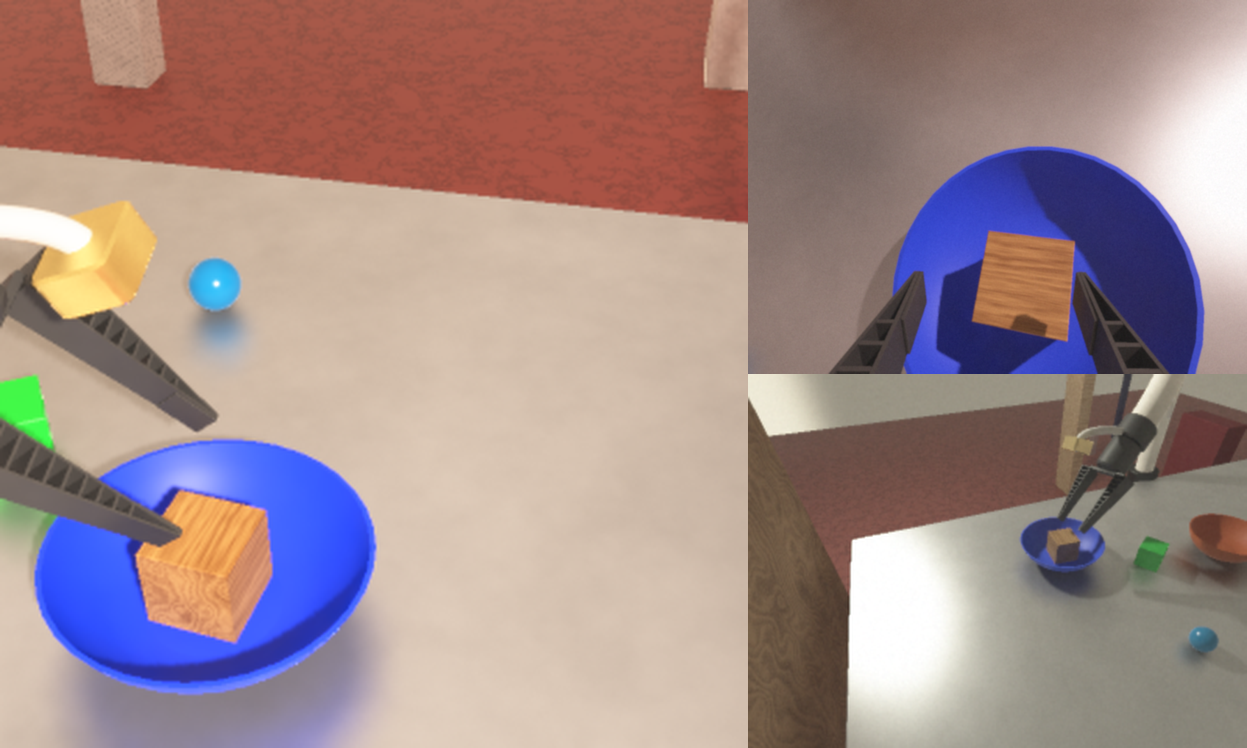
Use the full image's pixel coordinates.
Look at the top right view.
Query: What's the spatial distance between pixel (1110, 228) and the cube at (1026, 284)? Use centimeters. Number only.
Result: 7.8
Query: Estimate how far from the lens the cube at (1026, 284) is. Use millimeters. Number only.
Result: 157
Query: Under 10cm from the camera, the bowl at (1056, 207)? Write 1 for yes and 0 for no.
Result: 0
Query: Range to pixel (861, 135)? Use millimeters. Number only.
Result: 303
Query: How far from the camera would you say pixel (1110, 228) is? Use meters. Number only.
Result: 0.197
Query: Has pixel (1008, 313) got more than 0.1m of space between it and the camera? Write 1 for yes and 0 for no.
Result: 1
